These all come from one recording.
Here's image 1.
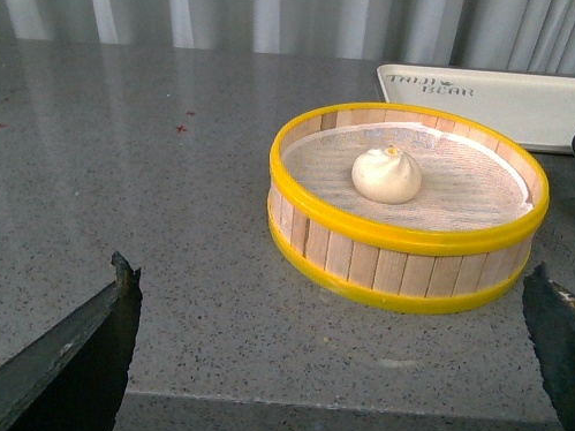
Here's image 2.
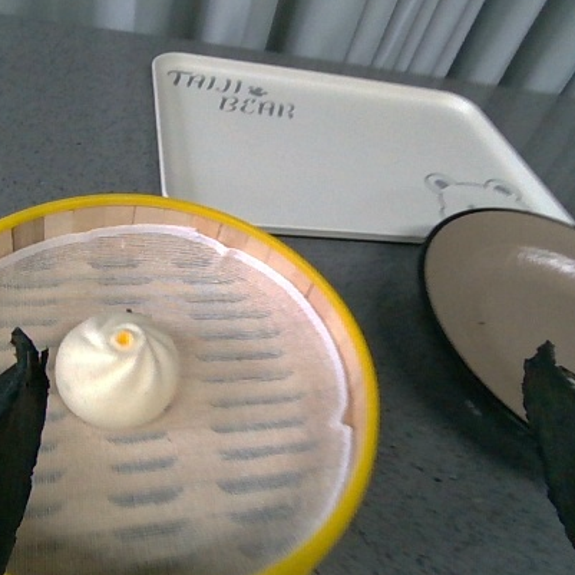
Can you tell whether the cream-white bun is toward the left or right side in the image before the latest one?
right
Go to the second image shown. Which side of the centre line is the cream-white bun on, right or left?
left
